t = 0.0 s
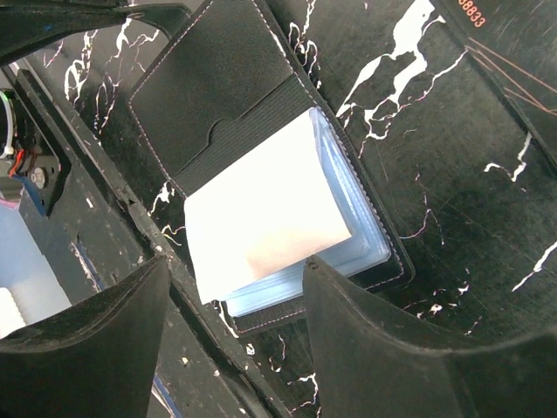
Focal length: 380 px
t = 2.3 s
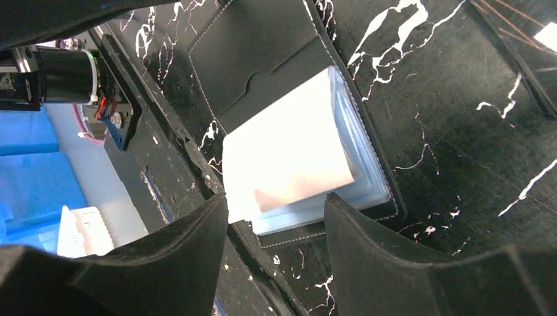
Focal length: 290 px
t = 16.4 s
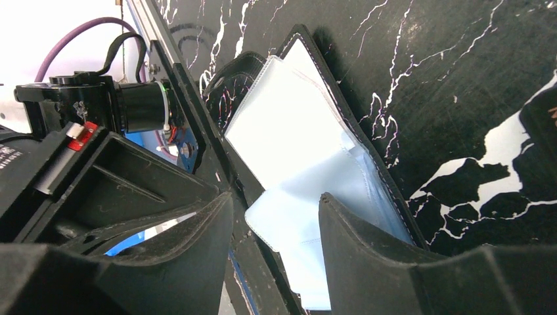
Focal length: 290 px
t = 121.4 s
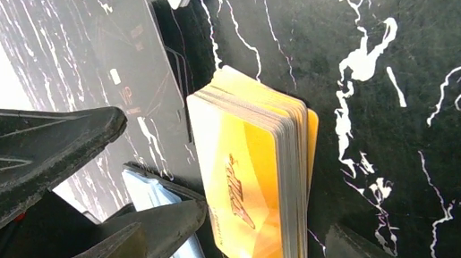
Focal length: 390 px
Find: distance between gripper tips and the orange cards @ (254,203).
About 0.013m
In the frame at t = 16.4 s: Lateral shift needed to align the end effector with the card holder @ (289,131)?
Right by 0.008m
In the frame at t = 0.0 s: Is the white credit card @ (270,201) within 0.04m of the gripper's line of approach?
Yep
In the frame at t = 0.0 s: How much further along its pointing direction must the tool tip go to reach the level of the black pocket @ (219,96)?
About 0.096m
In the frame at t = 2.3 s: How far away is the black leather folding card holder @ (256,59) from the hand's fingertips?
About 0.094m
